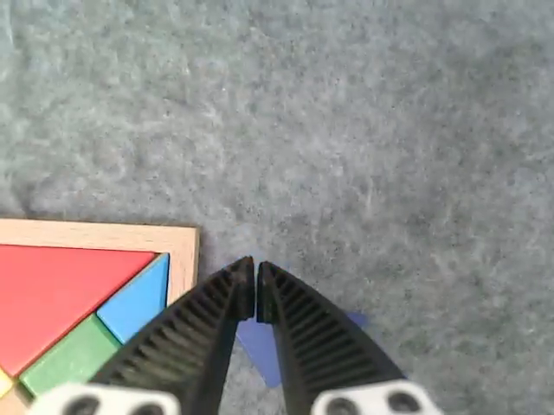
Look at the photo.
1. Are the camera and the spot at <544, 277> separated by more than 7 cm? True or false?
True
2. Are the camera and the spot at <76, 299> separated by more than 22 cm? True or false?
False
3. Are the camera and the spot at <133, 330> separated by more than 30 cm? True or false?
False
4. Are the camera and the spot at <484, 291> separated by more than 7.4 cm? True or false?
True
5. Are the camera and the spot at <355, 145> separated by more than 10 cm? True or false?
True
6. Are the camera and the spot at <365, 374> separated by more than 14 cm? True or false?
False
